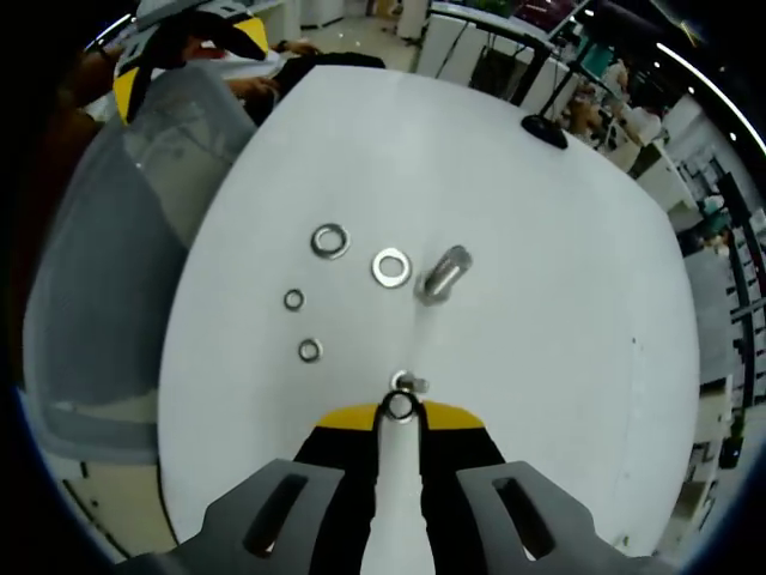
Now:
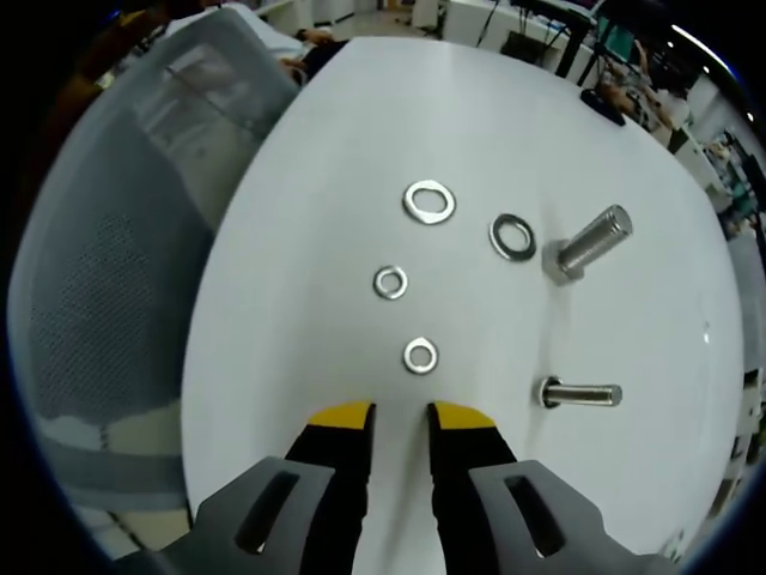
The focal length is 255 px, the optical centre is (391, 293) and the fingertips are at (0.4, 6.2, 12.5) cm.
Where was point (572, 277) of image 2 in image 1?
[438, 299]
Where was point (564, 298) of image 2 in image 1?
[432, 317]
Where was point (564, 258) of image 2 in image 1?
[429, 284]
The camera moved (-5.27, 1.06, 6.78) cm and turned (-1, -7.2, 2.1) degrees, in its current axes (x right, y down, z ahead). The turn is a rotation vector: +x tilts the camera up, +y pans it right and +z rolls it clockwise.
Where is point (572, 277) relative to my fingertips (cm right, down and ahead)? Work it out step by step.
In image 1: (438, 299)
Lens distortion: too large to triangulate
Estimated depth ≈ 13.6 cm
Right of the camera ≈ 11.9 cm
Down from the camera ≈ -1.0 cm
Offset = (right, down, depth) − fingertips = (11.9, -1.0, 13.6) − (0.4, 6.2, 12.5) = (11.5, -7.2, 1.1) cm
Would closing now pinch that exact spot? no
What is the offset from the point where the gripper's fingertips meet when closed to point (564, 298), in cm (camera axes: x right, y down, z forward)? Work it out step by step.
In image 1: (432, 317)
Lens distortion: too large to triangulate
Estimated depth ≈ 14.1 cm
Right of the camera ≈ 11.5 cm
Down from the camera ≈ 0.4 cm
Offset = (right, down, depth) − fingertips = (11.5, 0.4, 14.1) − (0.4, 6.2, 12.5) = (11.1, -5.8, 1.6) cm
Would closing now pinch that exact spot? no
